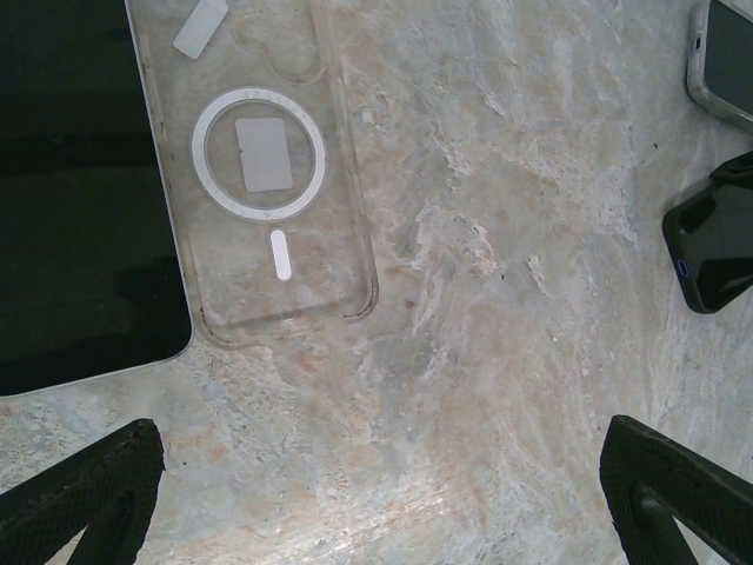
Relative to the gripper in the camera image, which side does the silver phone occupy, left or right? Right.
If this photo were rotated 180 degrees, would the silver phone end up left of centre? Yes.
